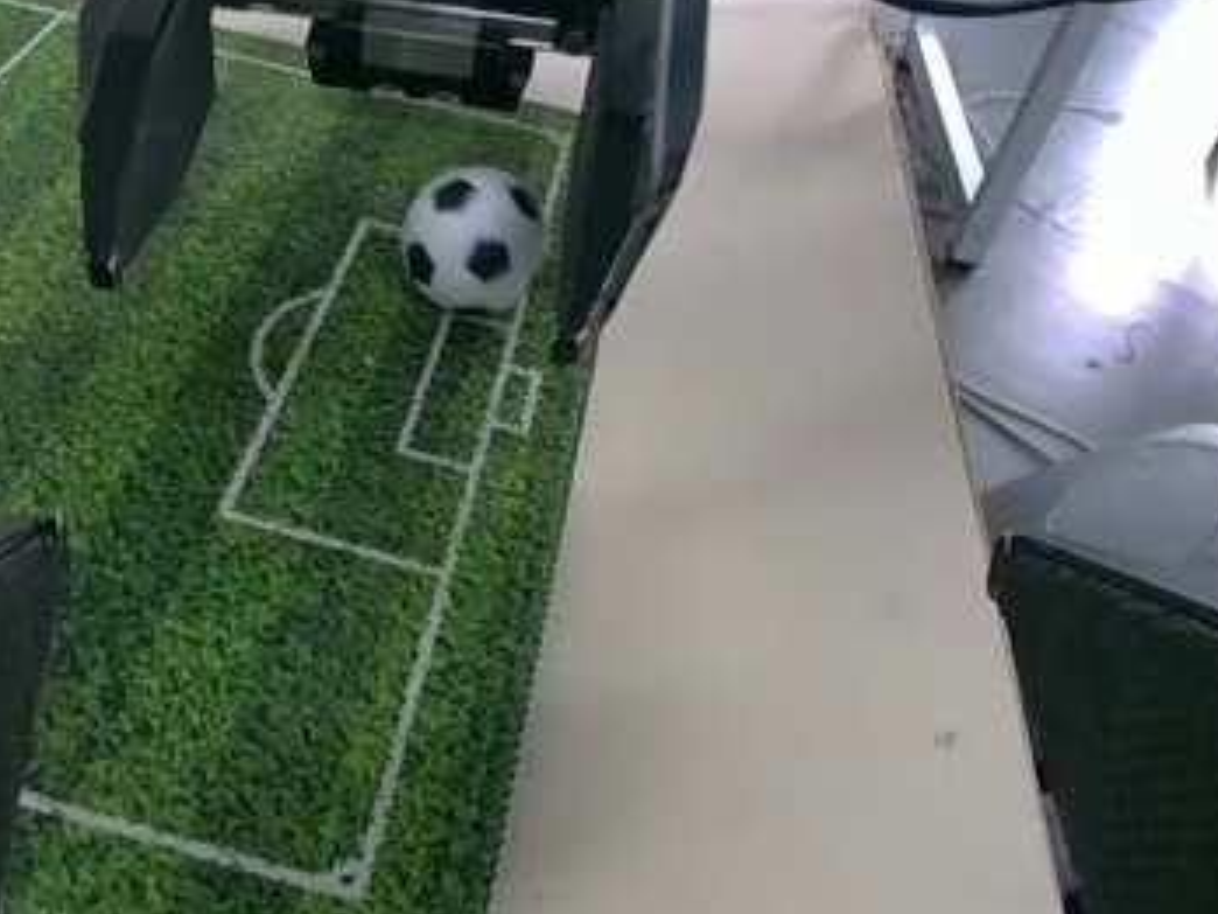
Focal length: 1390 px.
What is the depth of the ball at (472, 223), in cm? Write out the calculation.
Actual size ≈ 2.2 cm
Edge pixels: (472, 166), (472, 313)
Size in pixels = 313 - 166 = 147 px
Depth = focal length * actual size / size in pixels = 1390 * 2.2 / 147 = 20.8 cm
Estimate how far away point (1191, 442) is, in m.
0.441
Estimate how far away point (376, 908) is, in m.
0.138
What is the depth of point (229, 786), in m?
0.146
